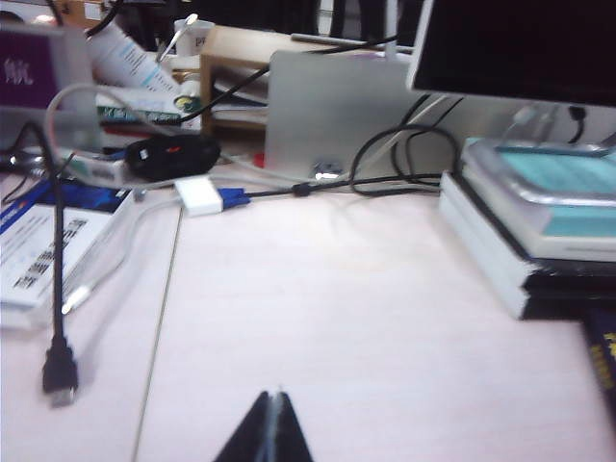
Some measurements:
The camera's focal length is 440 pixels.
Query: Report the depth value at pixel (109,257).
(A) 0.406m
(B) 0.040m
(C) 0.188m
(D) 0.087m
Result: A
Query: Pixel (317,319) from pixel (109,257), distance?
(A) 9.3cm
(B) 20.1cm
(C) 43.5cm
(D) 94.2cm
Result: B
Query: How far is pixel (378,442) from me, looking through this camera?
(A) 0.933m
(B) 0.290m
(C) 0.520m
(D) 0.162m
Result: B
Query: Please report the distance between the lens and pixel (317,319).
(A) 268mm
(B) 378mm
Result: B
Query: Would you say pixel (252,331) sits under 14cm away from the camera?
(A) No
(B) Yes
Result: A
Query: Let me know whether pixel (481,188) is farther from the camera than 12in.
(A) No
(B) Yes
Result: B
